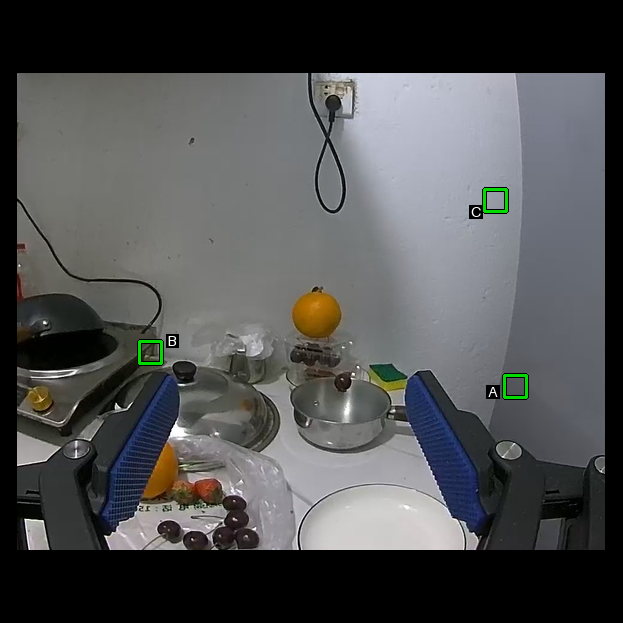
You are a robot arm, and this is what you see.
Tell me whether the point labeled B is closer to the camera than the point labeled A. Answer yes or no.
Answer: no
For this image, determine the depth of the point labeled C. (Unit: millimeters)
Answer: 776 millimeters
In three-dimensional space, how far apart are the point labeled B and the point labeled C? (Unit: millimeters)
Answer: 933 millimeters
